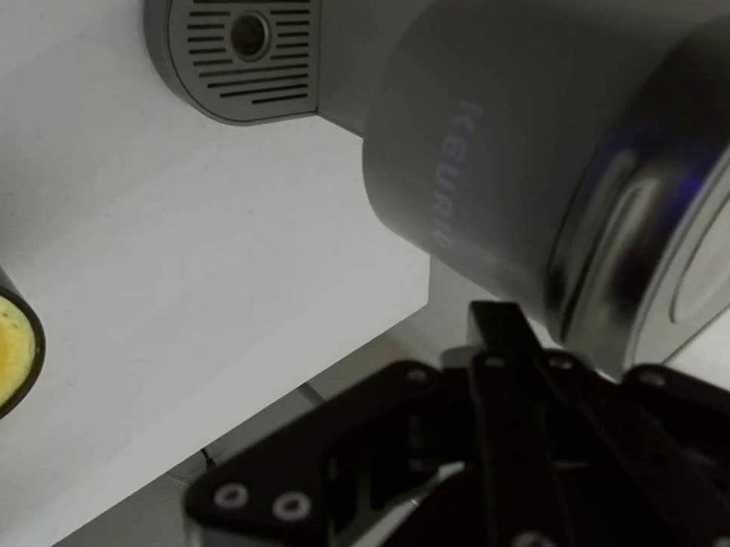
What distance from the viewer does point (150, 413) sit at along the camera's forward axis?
47.1cm

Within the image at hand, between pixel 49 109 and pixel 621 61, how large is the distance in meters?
0.293

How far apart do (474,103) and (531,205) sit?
0.125 ft

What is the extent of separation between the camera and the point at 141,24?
325 mm

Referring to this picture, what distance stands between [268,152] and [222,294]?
122mm

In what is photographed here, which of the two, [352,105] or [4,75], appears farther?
[352,105]

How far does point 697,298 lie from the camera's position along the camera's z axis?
0.186 metres

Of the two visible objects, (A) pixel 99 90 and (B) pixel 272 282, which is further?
(B) pixel 272 282

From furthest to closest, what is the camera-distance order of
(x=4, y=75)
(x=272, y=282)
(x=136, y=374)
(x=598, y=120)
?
1. (x=272, y=282)
2. (x=136, y=374)
3. (x=4, y=75)
4. (x=598, y=120)

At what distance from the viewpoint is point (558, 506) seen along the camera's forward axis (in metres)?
0.073

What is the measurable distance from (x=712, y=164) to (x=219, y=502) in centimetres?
13.9

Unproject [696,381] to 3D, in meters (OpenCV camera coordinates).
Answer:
(0.072, 0.023, 0.116)

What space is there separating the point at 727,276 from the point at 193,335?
1.247 feet

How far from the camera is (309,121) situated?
43.1cm

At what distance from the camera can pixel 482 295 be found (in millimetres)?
897

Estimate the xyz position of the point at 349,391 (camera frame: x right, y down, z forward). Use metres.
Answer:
(-0.003, 0.024, 0.115)

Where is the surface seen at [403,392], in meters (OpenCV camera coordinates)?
(0.008, 0.024, 0.113)

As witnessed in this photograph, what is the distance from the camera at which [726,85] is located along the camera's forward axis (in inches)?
5.62

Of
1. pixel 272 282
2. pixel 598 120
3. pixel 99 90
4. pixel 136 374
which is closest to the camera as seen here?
pixel 598 120

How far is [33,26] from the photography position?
0.293 metres

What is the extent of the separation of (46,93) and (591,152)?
11.36 inches

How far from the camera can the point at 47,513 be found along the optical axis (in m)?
0.450

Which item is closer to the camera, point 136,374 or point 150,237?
point 150,237
